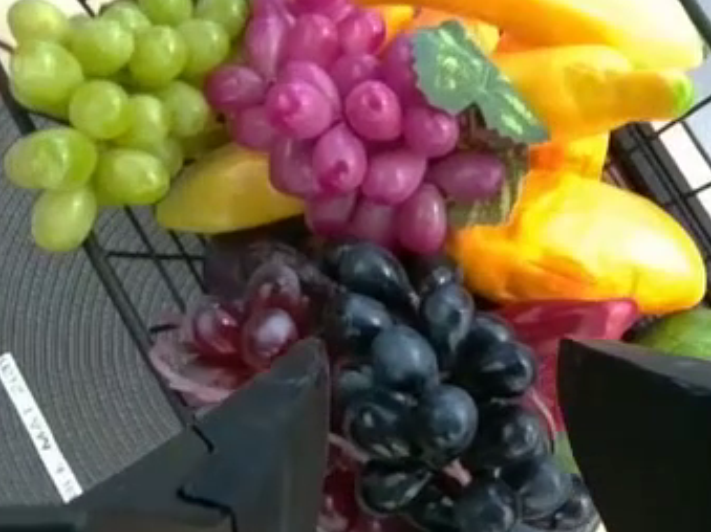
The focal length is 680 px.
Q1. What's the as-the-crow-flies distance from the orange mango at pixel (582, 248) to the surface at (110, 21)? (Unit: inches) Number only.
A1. 6.8

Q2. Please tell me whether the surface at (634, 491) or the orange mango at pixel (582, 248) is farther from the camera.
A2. orange mango at pixel (582, 248)

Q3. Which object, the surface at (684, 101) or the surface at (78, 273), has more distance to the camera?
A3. surface at (78, 273)

